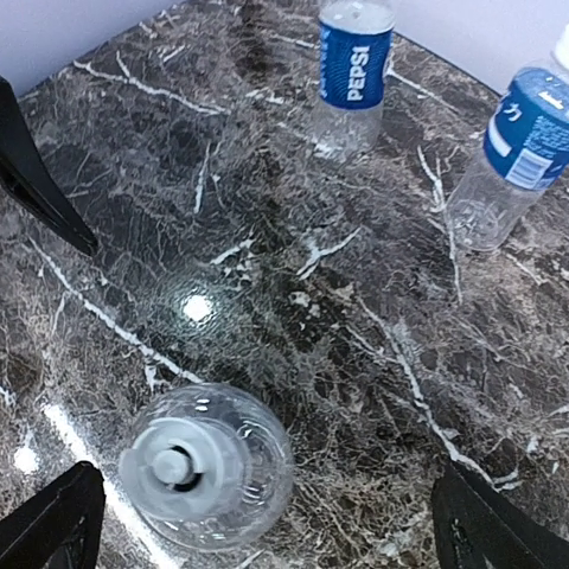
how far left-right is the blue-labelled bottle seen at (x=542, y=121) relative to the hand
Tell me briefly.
Best guess: 16.3 cm right.

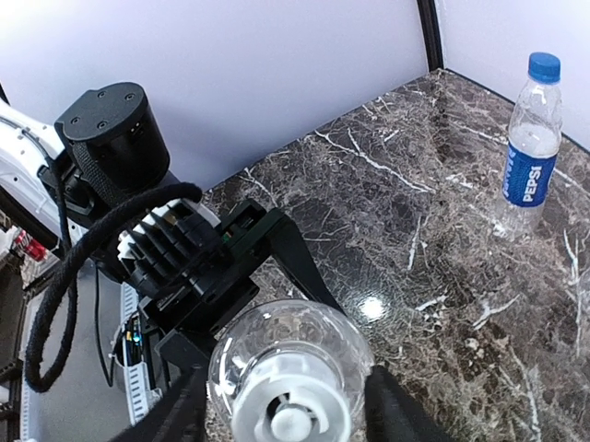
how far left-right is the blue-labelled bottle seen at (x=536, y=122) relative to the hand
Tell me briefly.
Best guess: 22.4 cm right.

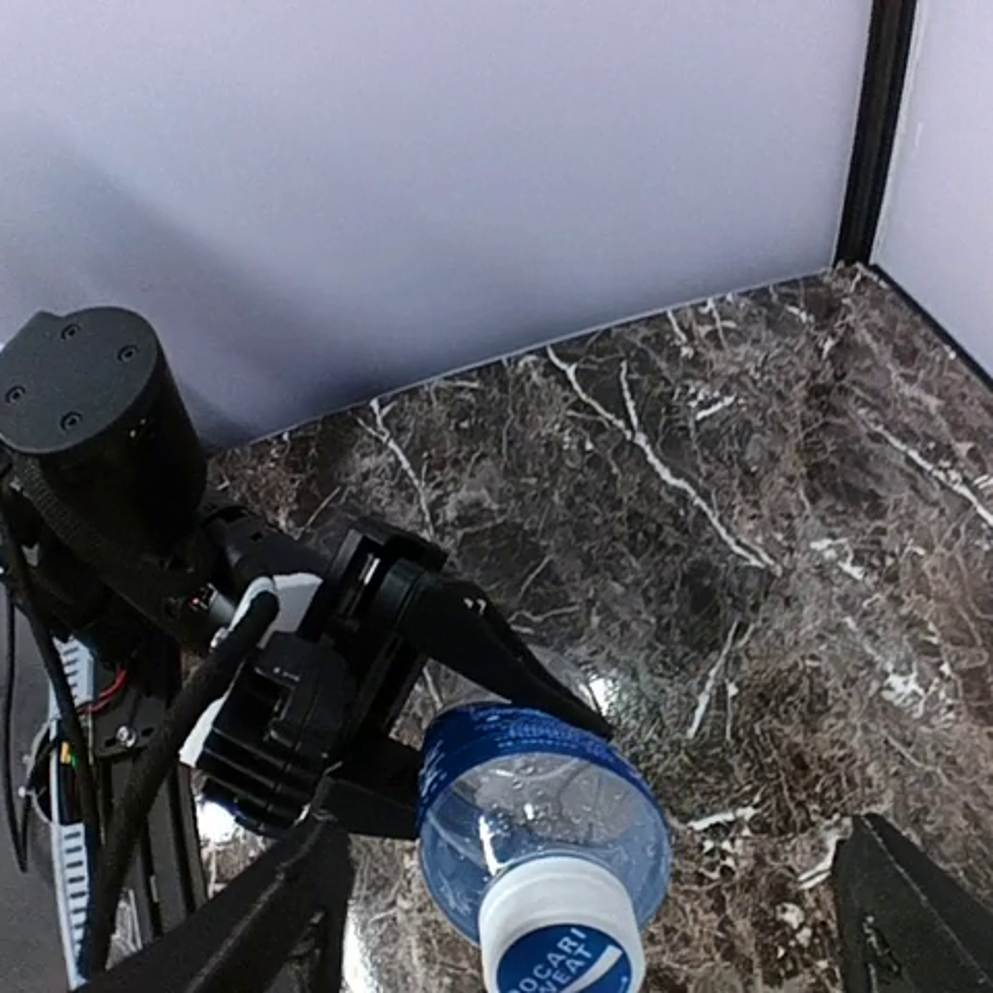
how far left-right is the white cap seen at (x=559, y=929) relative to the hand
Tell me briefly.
Best guess: 0.6 cm left.

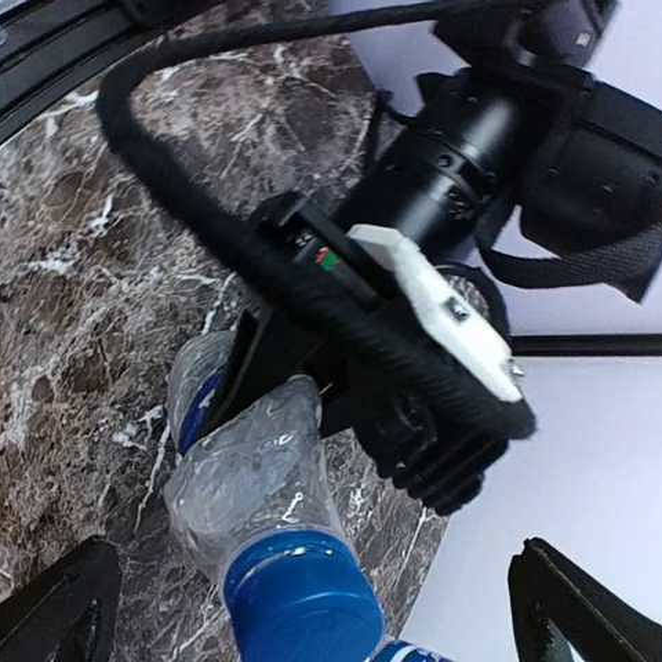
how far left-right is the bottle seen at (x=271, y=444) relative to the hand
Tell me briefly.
Best guess: 1.4 cm left.

